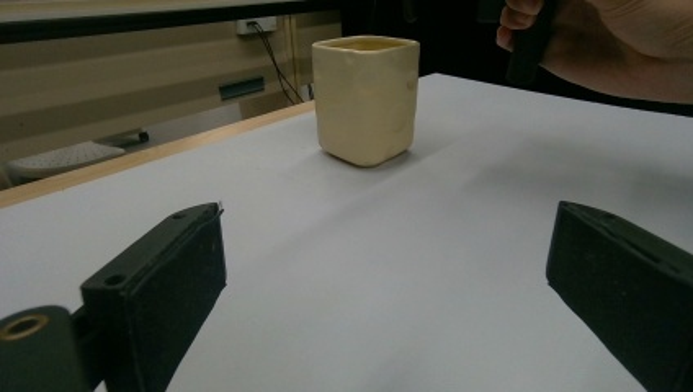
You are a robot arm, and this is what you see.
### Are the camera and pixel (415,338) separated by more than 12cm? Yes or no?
yes

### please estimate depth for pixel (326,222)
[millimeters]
277

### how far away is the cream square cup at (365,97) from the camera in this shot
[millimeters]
306

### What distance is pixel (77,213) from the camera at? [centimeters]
29.8

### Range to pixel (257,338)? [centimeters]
18.9

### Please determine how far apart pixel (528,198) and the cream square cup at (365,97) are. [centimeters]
16.3

